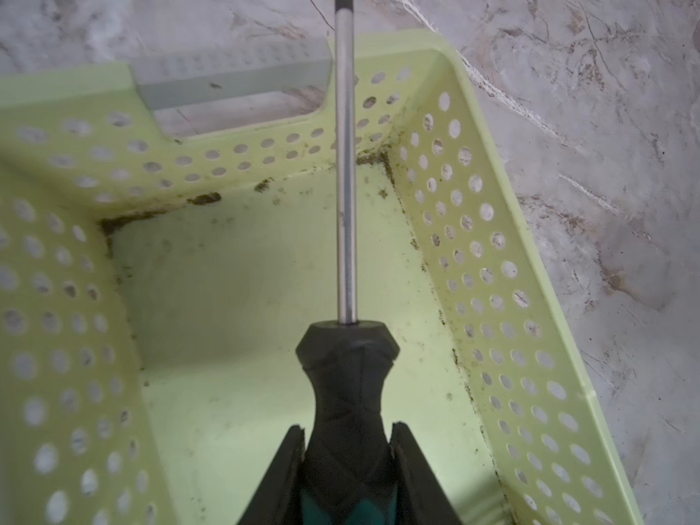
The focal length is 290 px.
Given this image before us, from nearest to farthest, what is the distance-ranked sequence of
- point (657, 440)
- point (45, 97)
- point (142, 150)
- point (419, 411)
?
1. point (45, 97)
2. point (142, 150)
3. point (419, 411)
4. point (657, 440)

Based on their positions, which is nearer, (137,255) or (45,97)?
(45,97)

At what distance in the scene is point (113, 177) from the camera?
139 millimetres

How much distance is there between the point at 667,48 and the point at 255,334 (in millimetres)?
498

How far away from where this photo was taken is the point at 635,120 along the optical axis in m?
0.30

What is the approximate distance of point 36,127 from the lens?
0.11 metres

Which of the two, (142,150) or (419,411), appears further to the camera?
(419,411)

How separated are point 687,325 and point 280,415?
1.178 ft

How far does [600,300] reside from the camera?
24.7cm

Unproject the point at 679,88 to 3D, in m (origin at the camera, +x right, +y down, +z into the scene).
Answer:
(0.349, -0.172, 0.322)

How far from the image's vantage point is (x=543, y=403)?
0.15m

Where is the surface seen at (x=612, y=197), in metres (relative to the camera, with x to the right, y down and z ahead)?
(0.239, -0.055, 0.272)

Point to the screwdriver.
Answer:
(347, 386)

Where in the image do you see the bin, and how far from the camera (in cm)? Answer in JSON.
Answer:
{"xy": [490, 281], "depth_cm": 16.1}

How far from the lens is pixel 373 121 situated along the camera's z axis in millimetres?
178

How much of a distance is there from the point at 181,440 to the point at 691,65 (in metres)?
0.58

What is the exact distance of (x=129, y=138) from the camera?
0.12 metres

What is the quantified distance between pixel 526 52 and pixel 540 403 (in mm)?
286

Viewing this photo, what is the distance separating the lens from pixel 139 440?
14.3cm
